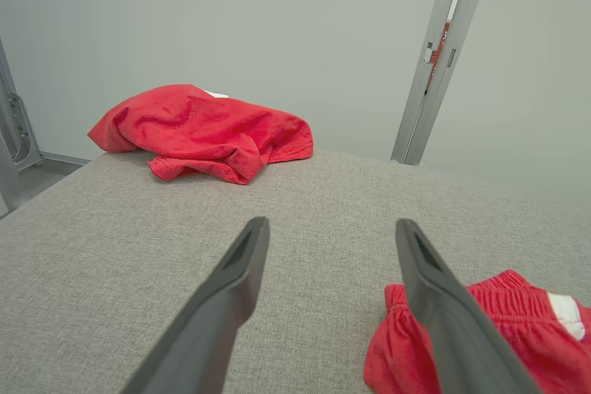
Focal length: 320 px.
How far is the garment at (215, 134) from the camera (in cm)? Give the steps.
Actual span: about 27.3 cm
Edge pixels: (92, 128), (312, 139)
Span in the image = sqrt((312 - 92)^2 + (139 - 128)^2) = 220 px
Distance = focal length * actual span / span in the image = 320 * 27.3 / 220 = 39.7 cm
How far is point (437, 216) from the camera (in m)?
0.34
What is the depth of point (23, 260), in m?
0.23
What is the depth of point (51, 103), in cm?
79.1
